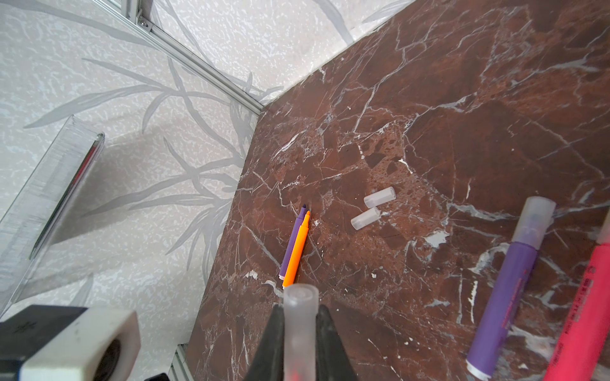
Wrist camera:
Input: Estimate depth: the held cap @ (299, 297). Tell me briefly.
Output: Looks like 8.6 cm.
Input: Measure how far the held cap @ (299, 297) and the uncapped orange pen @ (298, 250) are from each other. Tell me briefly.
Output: About 26.8 cm apart.
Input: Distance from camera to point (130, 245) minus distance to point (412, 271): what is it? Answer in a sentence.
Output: The gap is 31.9 cm.
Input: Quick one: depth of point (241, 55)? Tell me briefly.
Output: 60.1 cm, roughly.
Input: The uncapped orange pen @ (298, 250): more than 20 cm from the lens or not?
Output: yes
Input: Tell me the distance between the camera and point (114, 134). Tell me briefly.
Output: Maybe 53.5 cm.
